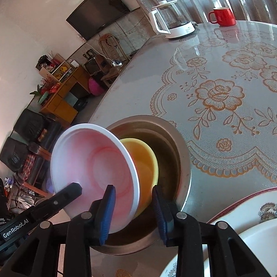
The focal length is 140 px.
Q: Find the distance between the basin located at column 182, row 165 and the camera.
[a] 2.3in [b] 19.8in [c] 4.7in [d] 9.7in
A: [c] 4.7in
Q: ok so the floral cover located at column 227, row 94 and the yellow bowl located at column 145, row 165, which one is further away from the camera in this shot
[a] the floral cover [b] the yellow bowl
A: [a] the floral cover
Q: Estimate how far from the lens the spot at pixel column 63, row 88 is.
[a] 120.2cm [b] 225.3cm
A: [b] 225.3cm
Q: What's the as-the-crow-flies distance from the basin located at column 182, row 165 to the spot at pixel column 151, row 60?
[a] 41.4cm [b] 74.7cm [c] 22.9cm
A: [a] 41.4cm
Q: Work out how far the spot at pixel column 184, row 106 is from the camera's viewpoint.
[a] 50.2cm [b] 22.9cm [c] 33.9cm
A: [b] 22.9cm
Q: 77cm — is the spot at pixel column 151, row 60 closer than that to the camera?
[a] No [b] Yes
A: [b] Yes
